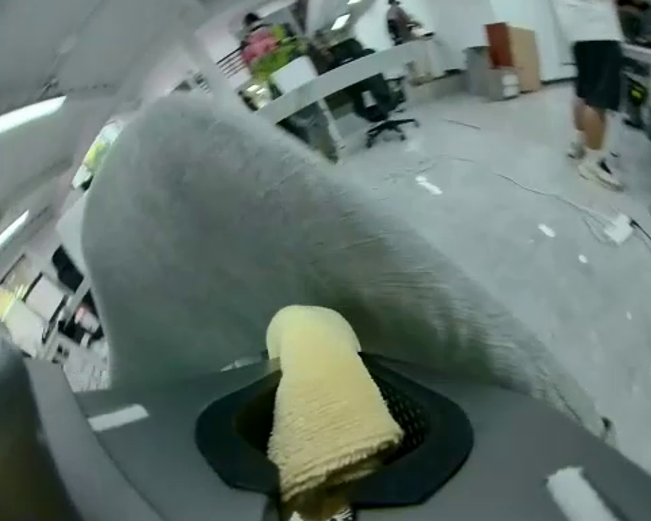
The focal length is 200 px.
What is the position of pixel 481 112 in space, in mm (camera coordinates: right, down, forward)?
(1640, -1578, 1529)

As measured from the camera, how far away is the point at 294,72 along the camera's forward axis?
0.912 feet

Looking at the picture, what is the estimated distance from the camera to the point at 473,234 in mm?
804

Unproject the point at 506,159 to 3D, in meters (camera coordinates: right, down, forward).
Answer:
(1.198, -0.674, 0.977)

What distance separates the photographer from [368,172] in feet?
5.361

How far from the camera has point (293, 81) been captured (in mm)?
293

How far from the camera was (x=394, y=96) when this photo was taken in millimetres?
1574

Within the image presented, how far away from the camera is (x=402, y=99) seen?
1645 millimetres

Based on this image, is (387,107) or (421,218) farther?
(387,107)

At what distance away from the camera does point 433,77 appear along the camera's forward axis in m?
2.379

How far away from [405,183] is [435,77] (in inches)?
116.33

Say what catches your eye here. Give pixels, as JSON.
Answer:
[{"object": "yellow cloth", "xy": [321, 402]}]

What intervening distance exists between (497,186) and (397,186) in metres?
0.643

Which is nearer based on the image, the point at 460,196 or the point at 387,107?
the point at 460,196

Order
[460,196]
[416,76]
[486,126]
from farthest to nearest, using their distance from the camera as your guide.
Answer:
1. [416,76]
2. [486,126]
3. [460,196]

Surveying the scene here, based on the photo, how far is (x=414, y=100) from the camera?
251.8 cm

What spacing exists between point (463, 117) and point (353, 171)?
1.400 metres

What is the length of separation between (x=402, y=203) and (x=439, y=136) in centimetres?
106.4
